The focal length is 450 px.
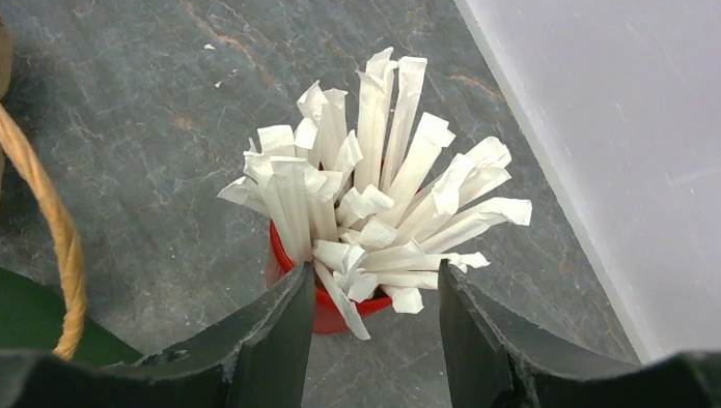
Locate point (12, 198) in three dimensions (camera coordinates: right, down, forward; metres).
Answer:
(-0.294, -0.004, 0.390)

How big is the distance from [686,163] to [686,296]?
5.35 inches

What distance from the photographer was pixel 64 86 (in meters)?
0.438

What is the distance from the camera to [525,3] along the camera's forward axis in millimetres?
530

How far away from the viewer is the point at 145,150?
430 millimetres

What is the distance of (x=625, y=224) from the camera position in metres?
0.474

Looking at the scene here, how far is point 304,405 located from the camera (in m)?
0.376

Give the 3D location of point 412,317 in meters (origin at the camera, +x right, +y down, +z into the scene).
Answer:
(0.050, 0.109, 0.425)

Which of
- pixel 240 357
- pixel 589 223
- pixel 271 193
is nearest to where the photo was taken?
pixel 240 357

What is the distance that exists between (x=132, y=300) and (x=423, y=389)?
26.6cm

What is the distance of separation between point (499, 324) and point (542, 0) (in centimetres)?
51.9

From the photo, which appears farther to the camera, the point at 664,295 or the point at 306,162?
the point at 664,295

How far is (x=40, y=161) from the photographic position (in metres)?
0.407

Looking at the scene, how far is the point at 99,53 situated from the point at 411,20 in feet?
1.145

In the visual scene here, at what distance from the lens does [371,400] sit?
38.9 cm

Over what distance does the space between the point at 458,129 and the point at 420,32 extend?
14.0 cm

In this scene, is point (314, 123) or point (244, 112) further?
point (244, 112)

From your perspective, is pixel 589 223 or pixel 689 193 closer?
pixel 689 193

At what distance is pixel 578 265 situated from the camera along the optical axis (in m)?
0.488

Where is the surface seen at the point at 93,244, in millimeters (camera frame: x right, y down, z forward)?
(-227, 35, 390)

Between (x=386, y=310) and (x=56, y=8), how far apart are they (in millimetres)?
443

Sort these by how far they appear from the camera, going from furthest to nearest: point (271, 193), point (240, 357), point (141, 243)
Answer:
point (141, 243) → point (271, 193) → point (240, 357)

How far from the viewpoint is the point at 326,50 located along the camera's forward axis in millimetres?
520
